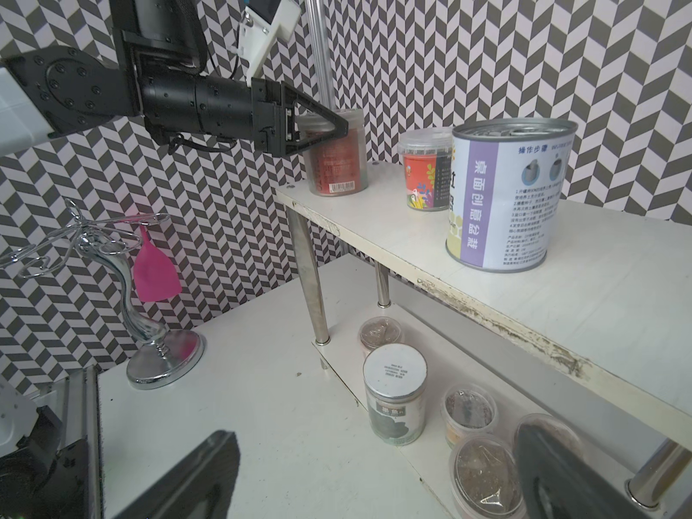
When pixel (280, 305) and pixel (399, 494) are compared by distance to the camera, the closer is pixel (399, 494).
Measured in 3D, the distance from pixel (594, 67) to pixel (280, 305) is 730 millimeters.
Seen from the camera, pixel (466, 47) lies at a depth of 480 millimeters.
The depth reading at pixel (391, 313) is 607 millimeters.
